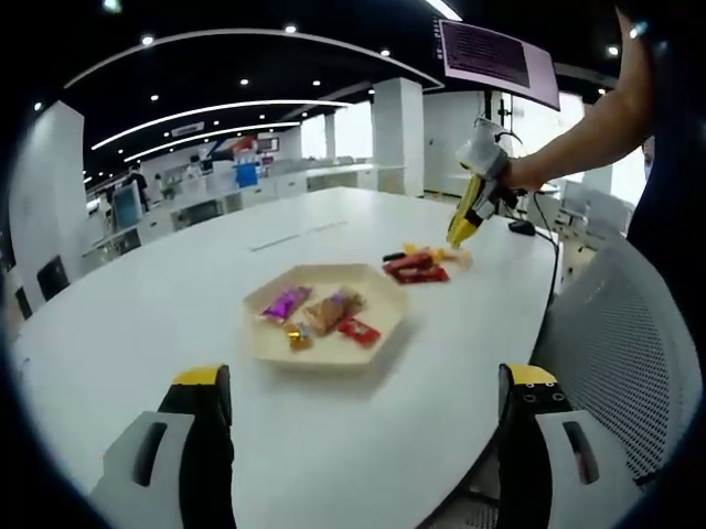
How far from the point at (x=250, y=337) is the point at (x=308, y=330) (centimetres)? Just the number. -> 7.3
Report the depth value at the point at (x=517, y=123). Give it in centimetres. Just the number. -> 290.0
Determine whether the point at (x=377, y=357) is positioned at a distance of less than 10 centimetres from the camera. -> No.
